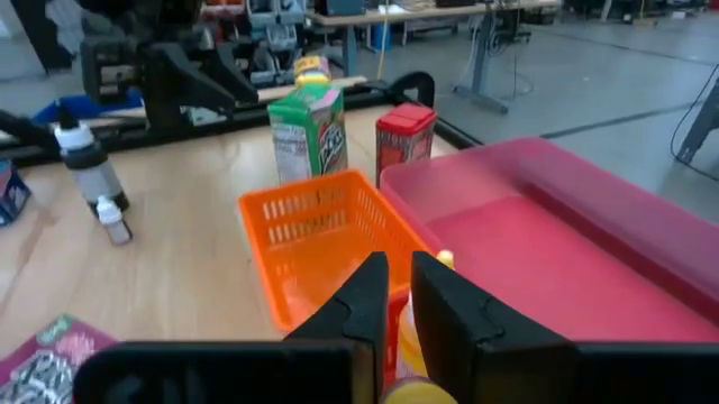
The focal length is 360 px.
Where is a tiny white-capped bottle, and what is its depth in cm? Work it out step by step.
Location: (114, 223)
Edge pixels: (100, 196), (123, 242)
Size in the image = sqrt((123 - 100)**2 + (242 - 196)**2) = 51 px
Physical size ~ 4.8 cm
Depth = focal length * physical size / size in the image = 360 * 4.8 / 51 = 33.9 cm
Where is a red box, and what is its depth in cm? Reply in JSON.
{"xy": [406, 127], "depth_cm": 36.4}
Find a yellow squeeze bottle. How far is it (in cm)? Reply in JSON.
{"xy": [410, 363], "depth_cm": 17.1}
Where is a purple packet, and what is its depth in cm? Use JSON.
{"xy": [38, 369], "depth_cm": 19.5}
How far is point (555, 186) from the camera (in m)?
0.359
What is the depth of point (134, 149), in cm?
51.6
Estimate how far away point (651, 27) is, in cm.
499.7
